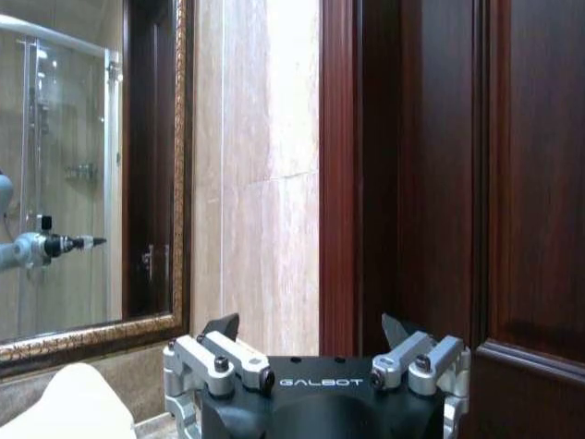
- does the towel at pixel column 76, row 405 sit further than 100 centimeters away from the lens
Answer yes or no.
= No
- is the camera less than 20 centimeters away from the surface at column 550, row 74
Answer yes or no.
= No
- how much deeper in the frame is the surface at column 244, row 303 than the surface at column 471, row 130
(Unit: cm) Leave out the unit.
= 26.8
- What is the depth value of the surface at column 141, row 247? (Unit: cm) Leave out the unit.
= 150.7
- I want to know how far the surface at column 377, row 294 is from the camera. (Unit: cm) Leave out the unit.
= 45.9
